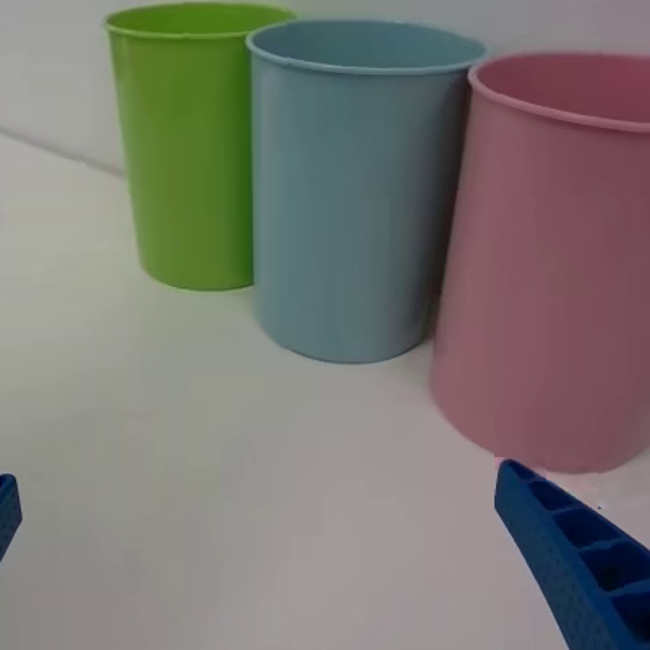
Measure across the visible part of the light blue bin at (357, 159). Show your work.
Real size ≈ 26.3 cm
Edge pixels: (366, 20), (366, 360)
Size in the image = 360 - 20 = 340 px
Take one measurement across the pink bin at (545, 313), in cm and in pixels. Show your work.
Real size ≈ 26.2 cm
Edge pixels: (540, 54), (540, 466)
Size in the image = 466 - 54 = 412 px
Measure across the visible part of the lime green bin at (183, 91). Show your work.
Real size ≈ 26.4 cm
Edge pixels: (185, 288), (200, 1)
Size in the image = √((200 - 185)² + (288 - 1)²) = 287 px
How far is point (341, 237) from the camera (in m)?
0.436
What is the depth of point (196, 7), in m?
0.581
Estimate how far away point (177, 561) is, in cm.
34.7
